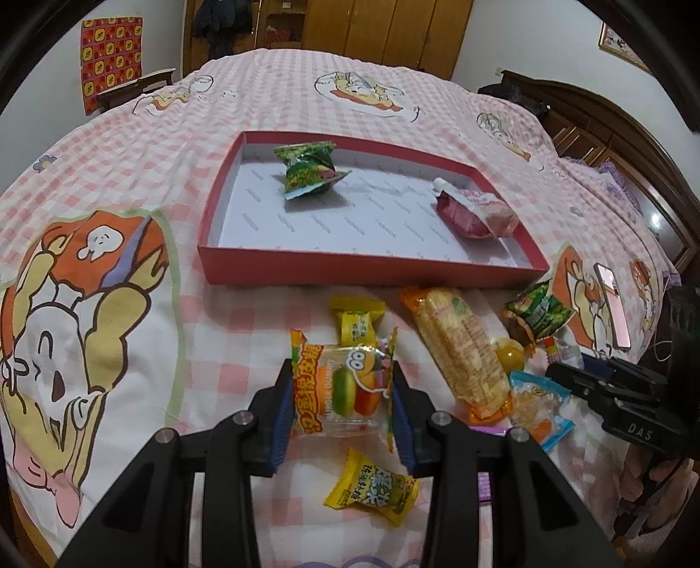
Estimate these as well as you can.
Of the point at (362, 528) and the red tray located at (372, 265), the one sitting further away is the red tray located at (372, 265).
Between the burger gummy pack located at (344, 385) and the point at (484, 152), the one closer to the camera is the burger gummy pack located at (344, 385).
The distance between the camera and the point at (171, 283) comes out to 5.8 inches.
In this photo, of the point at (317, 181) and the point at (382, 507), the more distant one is the point at (317, 181).
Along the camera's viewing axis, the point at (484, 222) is 7.7 inches out.
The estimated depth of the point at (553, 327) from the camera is 7.0 inches.
